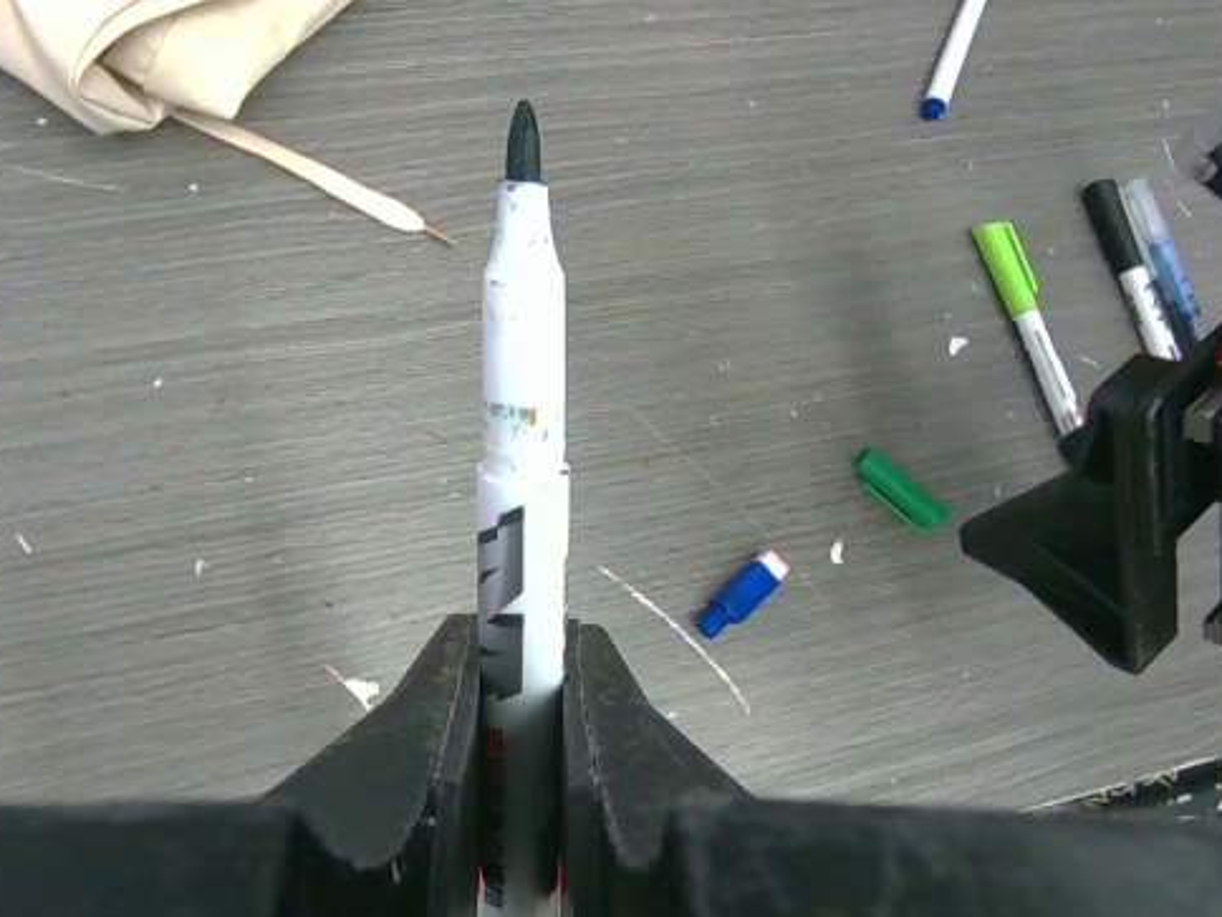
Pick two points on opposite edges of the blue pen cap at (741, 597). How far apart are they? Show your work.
Physical span ≈ 4.0 cm
Edges: (703, 633), (781, 561)
Apparent span = √((781 - 703)² + (633 - 561)²) = 106 px
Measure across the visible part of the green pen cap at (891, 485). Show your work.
Physical span ≈ 4.3 cm
Edges: (858, 456), (940, 527)
Apparent span = √((940 - 858)² + (527 - 456)²) = 108 px
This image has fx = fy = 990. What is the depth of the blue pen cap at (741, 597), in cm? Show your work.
Depth = focal length × physical span / apparent span = 990 × 4.0 / 106 = 37.4 cm
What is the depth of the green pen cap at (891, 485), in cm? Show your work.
Depth = focal length × physical span / apparent span = 990 × 4.3 / 108 = 39.4 cm
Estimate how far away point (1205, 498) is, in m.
0.268
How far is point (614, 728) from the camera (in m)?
0.099
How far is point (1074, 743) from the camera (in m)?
0.399
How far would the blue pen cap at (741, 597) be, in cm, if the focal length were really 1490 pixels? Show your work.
Depth = focal length × physical span / apparent span = 1490 × 4.0 / 106 = 56.2 cm
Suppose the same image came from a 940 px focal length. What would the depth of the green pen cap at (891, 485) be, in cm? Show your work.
Depth = focal length × physical span / apparent span = 940 × 4.3 / 108 = 37.4 cm
